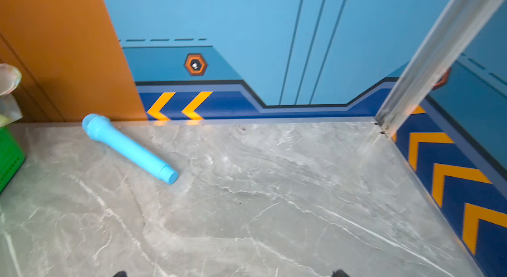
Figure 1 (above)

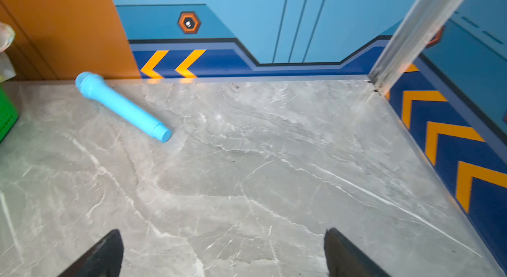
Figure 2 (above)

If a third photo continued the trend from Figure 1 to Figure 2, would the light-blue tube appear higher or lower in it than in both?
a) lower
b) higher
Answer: b
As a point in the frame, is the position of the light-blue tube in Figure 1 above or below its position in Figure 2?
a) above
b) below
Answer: b
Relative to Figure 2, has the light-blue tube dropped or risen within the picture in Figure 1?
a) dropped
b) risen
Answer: a
